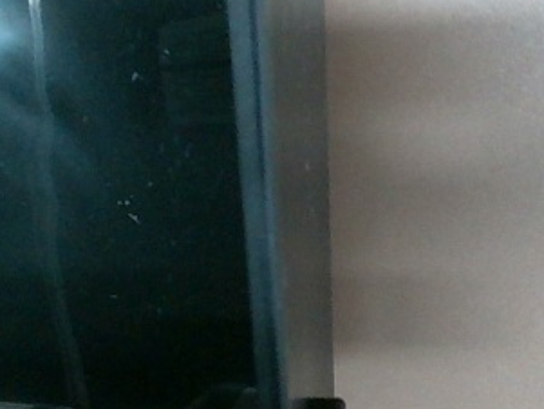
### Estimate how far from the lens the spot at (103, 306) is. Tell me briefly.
Roughly 23.0 centimeters from the viewpoint.

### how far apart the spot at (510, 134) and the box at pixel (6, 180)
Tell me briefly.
Around 16.1 centimeters, point to point.

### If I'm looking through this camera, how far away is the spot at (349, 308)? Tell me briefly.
25.5 centimeters.

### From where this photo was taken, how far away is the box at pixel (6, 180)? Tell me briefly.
Estimated at 22.5 centimeters.

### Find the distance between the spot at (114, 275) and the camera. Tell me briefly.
Close to 22.6 centimeters.

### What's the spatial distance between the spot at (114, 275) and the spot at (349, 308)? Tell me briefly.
roughly 8.4 centimeters

